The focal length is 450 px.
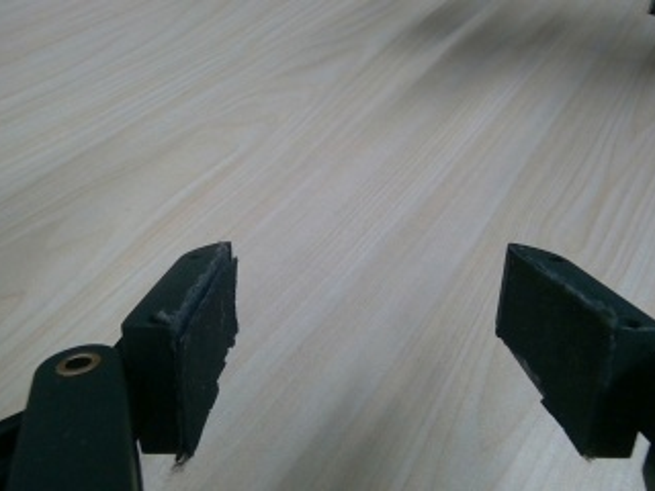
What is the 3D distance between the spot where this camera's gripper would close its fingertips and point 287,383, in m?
0.060

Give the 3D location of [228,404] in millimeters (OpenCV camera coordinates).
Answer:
(-33, 53, 148)

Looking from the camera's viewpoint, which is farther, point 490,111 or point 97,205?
point 490,111

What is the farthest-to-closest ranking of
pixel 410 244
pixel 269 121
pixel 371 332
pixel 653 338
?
pixel 269 121 > pixel 410 244 > pixel 371 332 > pixel 653 338

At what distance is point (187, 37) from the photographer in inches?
11.68

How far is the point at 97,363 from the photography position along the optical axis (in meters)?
0.064

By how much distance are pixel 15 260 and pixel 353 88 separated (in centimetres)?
19.0

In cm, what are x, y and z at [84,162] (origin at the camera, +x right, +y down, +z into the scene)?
(-12.1, -4.1, 22.0)

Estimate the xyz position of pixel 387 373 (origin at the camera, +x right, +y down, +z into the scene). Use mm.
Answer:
(21, 45, 154)

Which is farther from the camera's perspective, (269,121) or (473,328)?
(269,121)

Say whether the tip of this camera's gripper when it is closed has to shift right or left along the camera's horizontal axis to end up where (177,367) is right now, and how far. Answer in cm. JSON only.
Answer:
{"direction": "left", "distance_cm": 3.3}

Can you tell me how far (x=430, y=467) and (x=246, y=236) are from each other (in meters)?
0.113

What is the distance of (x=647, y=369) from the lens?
0.066 meters

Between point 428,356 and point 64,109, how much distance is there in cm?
23.5

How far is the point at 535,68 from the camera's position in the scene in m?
0.275

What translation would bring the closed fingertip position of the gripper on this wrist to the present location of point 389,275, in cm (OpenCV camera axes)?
(1.5, 0.4, 6.6)

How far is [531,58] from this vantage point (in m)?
0.283

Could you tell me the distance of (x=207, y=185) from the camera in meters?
0.211

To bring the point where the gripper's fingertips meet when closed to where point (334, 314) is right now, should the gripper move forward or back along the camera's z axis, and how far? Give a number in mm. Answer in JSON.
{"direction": "forward", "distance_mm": 55}

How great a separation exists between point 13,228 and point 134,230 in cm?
5.4

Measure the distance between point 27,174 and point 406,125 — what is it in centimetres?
19.2

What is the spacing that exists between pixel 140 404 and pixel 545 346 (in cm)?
7.2

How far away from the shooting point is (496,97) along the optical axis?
0.838 ft

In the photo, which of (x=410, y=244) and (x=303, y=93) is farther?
(x=303, y=93)

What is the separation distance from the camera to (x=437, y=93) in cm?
25.8

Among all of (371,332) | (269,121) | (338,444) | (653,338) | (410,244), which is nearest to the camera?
(653,338)

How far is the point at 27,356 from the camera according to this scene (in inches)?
6.21
